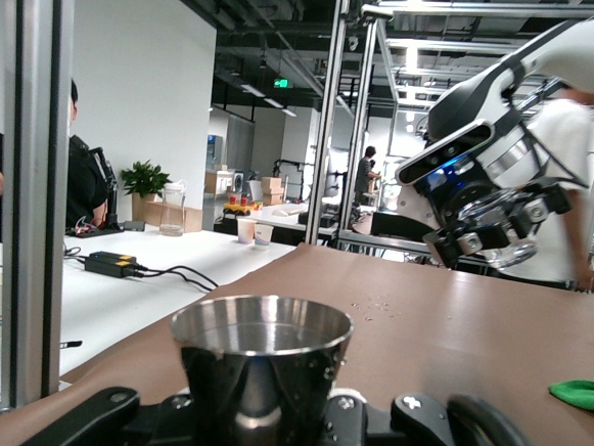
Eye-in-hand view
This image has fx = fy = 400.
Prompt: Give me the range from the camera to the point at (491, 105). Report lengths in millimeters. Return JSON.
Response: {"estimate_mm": 372}

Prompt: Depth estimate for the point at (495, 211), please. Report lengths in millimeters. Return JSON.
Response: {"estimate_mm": 312}

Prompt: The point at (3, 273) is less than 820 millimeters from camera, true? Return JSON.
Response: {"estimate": true}

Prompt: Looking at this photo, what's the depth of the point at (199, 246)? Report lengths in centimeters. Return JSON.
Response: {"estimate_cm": 137.8}

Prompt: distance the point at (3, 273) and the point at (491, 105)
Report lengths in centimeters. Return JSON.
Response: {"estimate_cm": 50.2}

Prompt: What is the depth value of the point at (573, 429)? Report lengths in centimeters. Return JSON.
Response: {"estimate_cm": 49.8}

